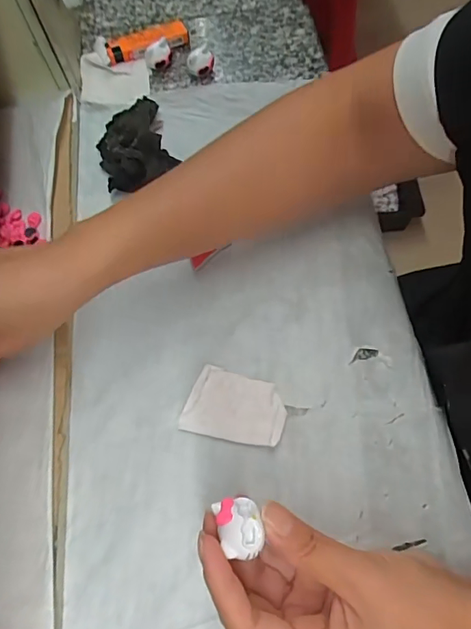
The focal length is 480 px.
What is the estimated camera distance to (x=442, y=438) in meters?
0.303

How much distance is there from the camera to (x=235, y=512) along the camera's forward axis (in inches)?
8.31

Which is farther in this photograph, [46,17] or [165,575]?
[46,17]

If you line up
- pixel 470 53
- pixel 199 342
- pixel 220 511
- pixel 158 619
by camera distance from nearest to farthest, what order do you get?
pixel 220 511
pixel 470 53
pixel 158 619
pixel 199 342

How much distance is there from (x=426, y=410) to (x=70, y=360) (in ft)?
0.780

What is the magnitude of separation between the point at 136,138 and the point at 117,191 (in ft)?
0.160

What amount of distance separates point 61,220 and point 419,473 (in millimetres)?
309

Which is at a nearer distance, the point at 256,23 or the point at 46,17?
the point at 46,17

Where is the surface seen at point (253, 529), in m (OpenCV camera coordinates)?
(0.008, 0.094, 0.209)

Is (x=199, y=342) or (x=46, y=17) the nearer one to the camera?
(x=199, y=342)

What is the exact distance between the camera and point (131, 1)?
1.662ft

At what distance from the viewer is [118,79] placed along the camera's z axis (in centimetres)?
44.6

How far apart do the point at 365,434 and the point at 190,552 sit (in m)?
0.128

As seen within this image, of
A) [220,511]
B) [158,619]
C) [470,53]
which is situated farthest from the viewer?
[158,619]

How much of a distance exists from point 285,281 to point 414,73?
15.1 cm

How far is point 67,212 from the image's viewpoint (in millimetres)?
374

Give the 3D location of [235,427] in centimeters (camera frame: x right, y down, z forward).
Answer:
(0.0, 7.2, 30.5)

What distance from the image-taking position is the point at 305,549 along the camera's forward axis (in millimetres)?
206

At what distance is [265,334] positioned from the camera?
33.4 centimetres

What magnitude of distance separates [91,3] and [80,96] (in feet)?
0.491

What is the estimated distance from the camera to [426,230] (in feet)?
1.576

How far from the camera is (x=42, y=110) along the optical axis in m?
0.398

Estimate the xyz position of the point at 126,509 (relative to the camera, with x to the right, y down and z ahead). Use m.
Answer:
(-0.067, 0.119, 0.292)
